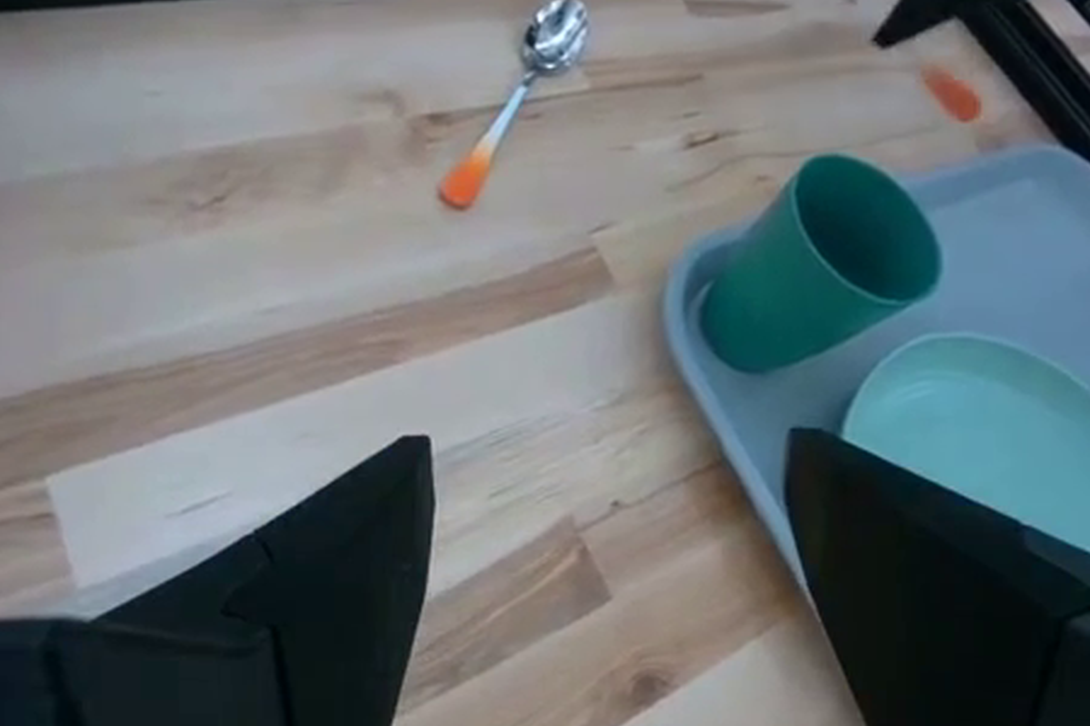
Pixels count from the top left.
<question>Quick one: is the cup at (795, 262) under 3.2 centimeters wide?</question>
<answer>No.</answer>
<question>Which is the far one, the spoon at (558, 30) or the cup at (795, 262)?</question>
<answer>spoon</answer>
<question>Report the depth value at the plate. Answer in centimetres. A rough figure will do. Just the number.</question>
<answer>44</answer>
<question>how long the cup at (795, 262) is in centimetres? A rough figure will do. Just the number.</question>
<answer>11</answer>
